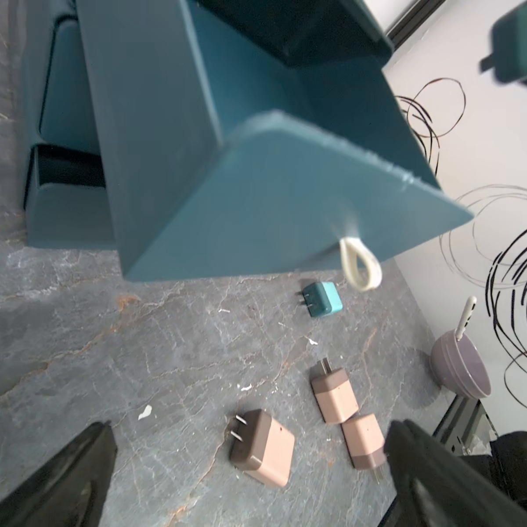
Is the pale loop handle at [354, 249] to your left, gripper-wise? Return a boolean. false
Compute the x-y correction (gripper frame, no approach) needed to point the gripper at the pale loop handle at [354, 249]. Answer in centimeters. Move the gripper 4.5 cm to the right and 3.7 cm up.
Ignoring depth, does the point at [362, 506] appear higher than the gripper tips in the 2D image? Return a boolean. False.
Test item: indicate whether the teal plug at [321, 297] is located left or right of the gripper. Easy: right.
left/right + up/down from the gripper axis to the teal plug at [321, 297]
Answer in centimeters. The alignment correction needed for the teal plug at [321, 297] in gripper coordinates is 9.5 cm to the right and 12.1 cm down.
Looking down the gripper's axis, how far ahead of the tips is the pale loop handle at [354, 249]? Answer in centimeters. Approx. 5.5 cm.
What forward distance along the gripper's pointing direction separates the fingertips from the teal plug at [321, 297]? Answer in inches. Around 10.5 in to go.
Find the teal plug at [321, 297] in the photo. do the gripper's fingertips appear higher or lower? The gripper's fingertips are lower in the photo.
